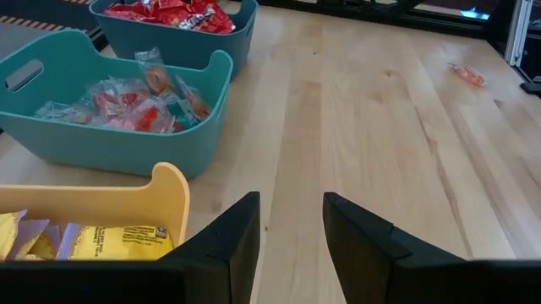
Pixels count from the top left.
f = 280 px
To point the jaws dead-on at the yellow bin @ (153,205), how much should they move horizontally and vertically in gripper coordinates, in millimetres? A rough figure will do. Left 102 millimeters, down 52 millimeters.
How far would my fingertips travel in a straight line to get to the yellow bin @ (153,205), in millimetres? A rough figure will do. 143 millimeters.
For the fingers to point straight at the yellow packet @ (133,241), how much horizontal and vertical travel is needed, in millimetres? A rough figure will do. Left 114 millimeters, down 75 millimeters.
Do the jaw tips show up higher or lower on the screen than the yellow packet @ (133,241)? Higher.
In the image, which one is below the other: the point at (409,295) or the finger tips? The point at (409,295).
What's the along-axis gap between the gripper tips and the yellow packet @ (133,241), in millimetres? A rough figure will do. 72 millimeters.
